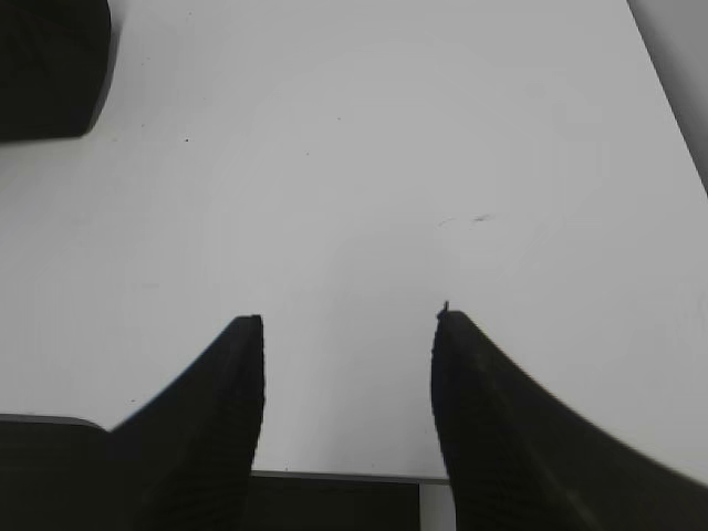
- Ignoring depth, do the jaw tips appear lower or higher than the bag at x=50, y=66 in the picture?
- The jaw tips are lower in the picture.
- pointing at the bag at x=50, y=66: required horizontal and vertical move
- 222 millimetres to the left and 25 millimetres up, roughly.
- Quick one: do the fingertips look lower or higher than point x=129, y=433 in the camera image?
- The fingertips are higher in the camera image.
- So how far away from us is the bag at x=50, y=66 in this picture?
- Roughly 417 millimetres.
